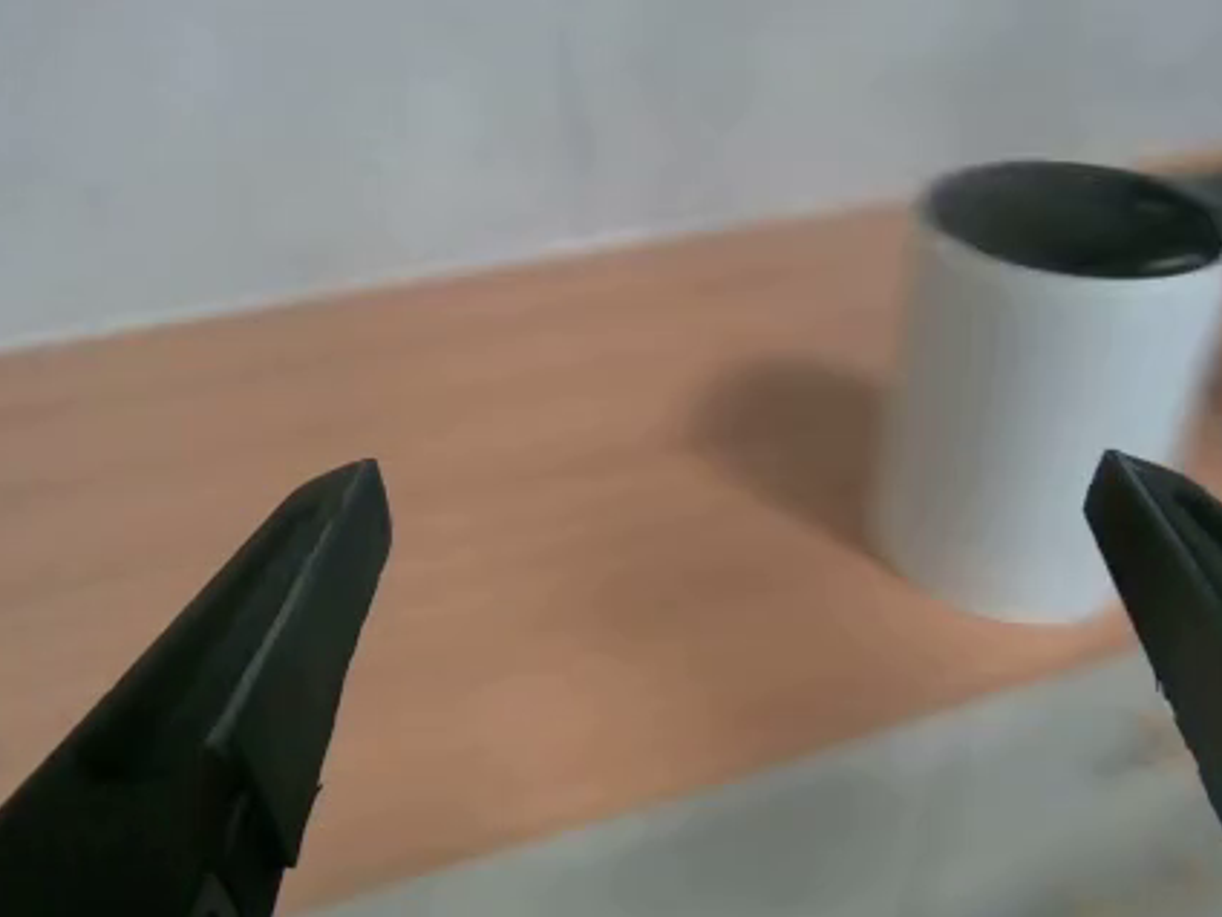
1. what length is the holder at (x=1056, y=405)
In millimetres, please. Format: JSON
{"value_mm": 233}
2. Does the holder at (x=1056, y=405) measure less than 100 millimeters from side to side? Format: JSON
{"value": false}
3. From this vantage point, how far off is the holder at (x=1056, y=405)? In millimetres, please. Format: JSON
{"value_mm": 417}
